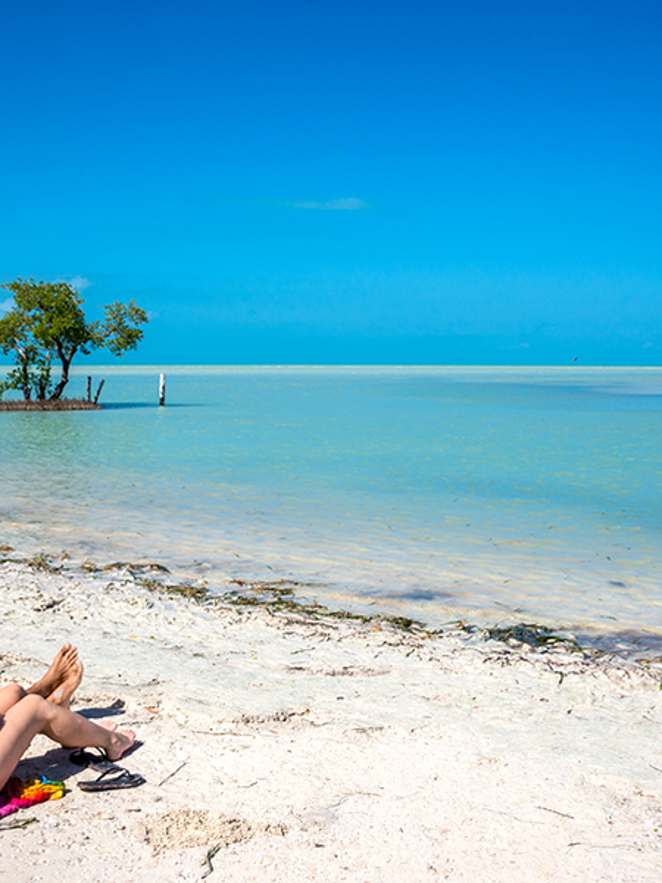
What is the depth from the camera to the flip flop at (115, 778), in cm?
445.7
